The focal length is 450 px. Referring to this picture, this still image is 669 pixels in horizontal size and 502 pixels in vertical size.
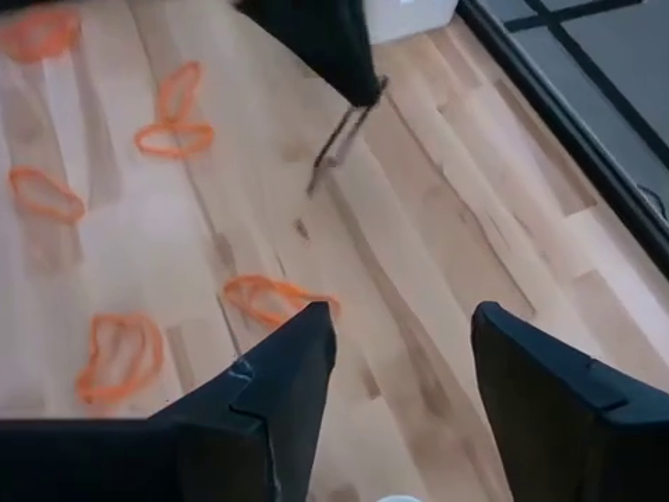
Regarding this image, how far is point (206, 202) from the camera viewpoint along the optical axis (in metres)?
0.41

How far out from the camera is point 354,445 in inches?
12.57

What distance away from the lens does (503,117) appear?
1.506ft

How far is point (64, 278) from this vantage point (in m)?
0.37

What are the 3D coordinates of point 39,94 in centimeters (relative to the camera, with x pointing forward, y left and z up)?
(46.0, 28.6, 15.3)

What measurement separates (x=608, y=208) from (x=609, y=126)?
147.5 cm

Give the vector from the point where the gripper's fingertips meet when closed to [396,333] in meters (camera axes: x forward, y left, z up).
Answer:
(0.248, -0.031, -0.047)

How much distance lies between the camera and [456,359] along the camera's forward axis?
0.35 metres

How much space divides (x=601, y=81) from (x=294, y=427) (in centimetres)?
206.5

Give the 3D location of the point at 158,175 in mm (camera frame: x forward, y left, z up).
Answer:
(419, 157, 68)

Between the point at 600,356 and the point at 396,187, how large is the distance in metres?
0.22

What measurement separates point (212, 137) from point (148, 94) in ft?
0.29

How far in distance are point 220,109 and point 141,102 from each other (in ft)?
0.25

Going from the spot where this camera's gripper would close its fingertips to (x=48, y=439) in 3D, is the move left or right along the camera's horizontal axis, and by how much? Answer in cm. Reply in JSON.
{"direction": "left", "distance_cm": 4.0}

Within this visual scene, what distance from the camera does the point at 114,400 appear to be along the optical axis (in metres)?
0.33

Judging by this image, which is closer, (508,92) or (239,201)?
(239,201)

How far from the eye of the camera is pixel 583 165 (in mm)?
427

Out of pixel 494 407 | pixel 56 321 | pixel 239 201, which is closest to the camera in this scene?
pixel 494 407

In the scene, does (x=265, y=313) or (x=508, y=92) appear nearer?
(x=265, y=313)

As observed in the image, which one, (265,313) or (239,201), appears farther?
(239,201)

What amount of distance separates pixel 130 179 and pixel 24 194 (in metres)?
0.09

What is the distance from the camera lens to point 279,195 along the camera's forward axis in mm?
411

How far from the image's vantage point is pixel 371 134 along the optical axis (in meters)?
0.45

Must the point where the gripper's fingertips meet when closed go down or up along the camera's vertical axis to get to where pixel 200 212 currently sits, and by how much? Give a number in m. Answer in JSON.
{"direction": "up", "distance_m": 0.052}

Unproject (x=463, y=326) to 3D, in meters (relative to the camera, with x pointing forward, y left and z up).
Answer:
(0.359, -0.104, -0.061)

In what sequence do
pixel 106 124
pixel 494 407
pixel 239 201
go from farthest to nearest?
1. pixel 106 124
2. pixel 239 201
3. pixel 494 407

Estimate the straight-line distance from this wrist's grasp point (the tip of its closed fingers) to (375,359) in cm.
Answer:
24.7
